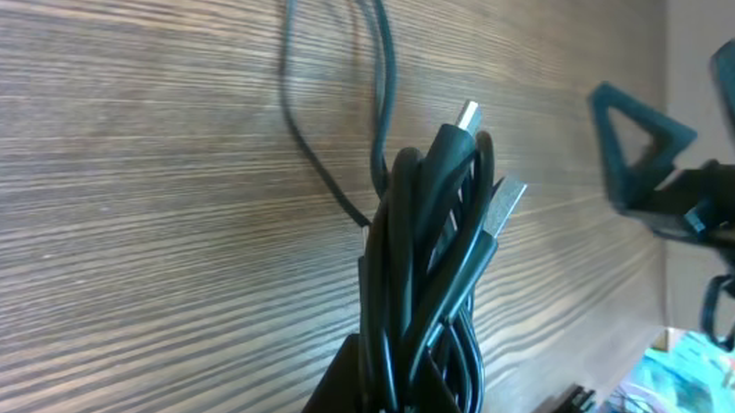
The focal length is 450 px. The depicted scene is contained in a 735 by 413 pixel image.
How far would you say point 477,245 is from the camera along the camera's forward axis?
0.100 metres

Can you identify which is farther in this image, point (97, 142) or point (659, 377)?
point (659, 377)

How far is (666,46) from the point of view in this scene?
2.387 feet

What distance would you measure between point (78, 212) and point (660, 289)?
858 mm

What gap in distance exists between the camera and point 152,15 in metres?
0.193

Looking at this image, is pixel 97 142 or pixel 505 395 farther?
pixel 505 395

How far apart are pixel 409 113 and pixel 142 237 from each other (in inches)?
7.16

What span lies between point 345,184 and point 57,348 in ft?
0.510

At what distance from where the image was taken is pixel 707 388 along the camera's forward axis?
1.972m

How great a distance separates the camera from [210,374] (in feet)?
0.717

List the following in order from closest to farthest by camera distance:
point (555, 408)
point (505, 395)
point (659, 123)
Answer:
point (659, 123), point (505, 395), point (555, 408)

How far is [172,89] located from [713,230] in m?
0.286

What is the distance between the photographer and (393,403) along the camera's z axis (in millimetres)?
78

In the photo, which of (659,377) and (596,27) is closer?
(596,27)

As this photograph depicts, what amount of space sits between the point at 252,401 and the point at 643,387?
2516 mm

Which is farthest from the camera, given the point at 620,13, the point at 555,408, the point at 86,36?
the point at 620,13

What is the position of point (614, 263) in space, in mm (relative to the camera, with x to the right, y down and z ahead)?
(334, 77, 592)

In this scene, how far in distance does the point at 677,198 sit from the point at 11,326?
330 mm

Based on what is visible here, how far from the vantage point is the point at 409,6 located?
0.300m

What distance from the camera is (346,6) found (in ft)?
0.866

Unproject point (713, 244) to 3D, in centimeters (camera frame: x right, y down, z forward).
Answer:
(19.0, 2.1, 23.7)

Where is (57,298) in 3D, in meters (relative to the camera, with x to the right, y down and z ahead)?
(-0.118, 0.035, 0.176)

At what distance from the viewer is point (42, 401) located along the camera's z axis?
175 mm
